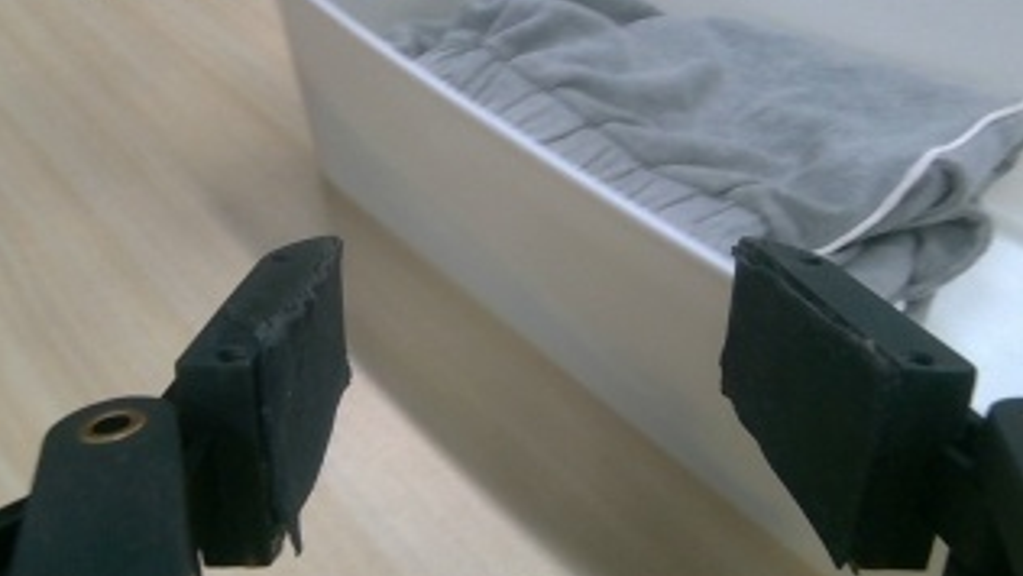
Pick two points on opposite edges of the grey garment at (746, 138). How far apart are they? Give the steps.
True span ≈ 19.9 cm
Edge pixels: (390, 35), (975, 205)
Apparent span = √((975 - 390)² + (205 - 35)²) = 609 px
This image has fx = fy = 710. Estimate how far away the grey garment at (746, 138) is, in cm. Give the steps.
Depth = focal length × true span / apparent span = 710 × 19.9 / 609 = 23.2 cm
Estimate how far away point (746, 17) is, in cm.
30.5
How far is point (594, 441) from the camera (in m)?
0.208
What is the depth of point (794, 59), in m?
0.280
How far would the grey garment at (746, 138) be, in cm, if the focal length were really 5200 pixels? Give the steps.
Depth = focal length × true span / apparent span = 5200 × 19.9 / 609 = 169.9 cm
